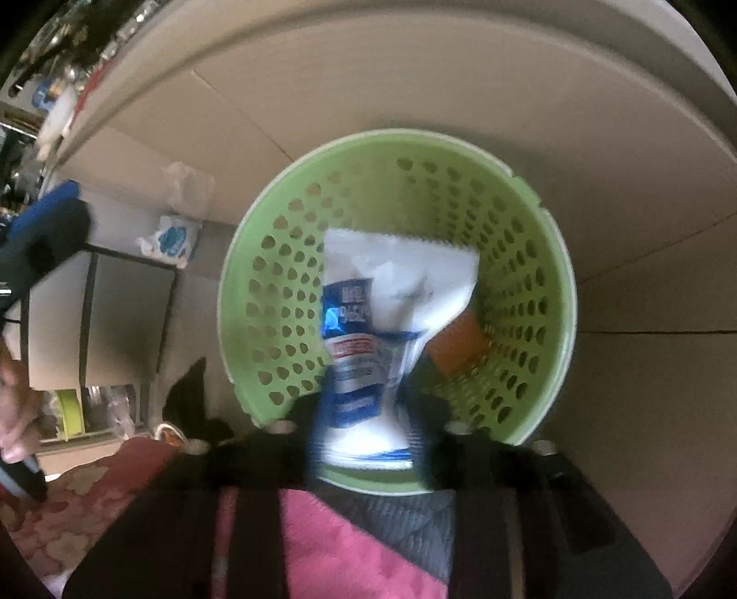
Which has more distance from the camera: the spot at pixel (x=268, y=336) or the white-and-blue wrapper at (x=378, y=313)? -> Probably the spot at pixel (x=268, y=336).
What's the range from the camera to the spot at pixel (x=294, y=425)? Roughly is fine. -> Around 79 mm.
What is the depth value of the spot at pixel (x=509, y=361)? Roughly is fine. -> Looks like 224 mm.
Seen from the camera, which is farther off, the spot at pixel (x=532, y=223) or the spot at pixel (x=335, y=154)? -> The spot at pixel (x=335, y=154), it's more distant.
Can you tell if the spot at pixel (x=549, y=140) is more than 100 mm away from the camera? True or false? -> True.
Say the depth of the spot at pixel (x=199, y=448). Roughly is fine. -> About 66 mm.
